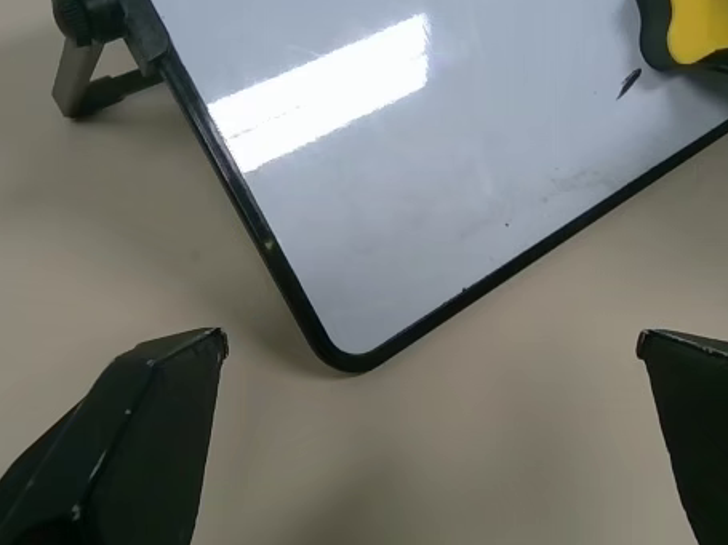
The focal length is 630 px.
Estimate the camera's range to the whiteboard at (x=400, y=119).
approx. 16.6 cm
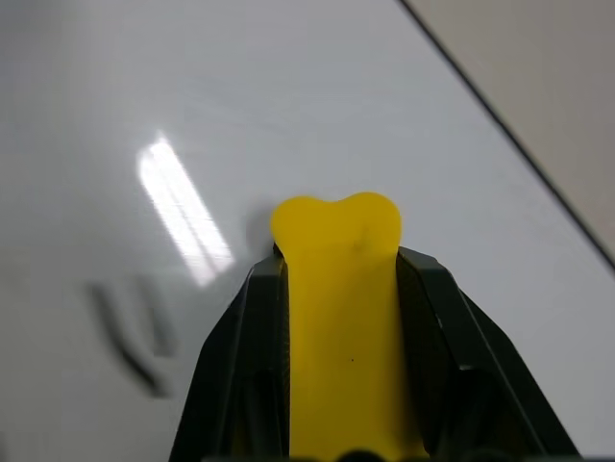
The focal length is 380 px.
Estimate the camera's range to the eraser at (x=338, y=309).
approx. 8.8 cm
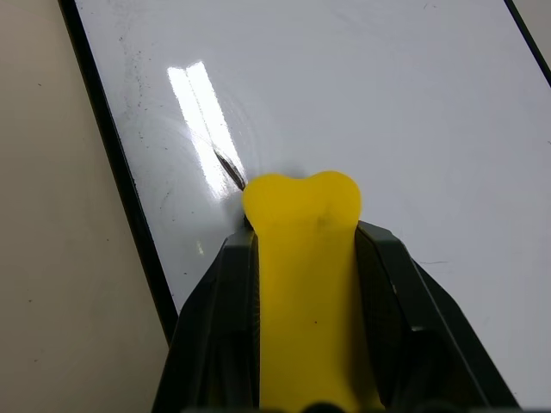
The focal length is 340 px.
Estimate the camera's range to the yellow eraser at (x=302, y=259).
approx. 9.0 cm
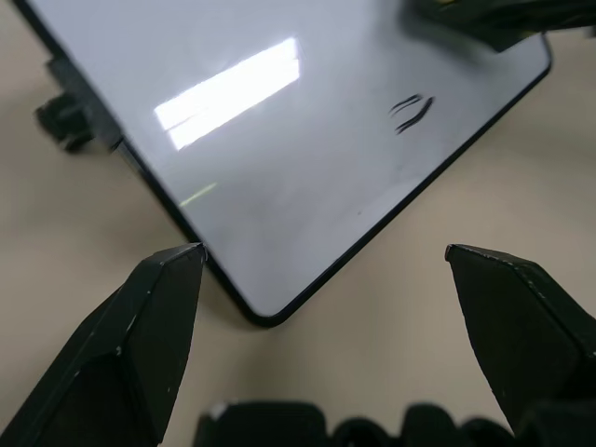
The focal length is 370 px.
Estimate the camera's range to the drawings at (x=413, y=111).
approx. 18.2 cm
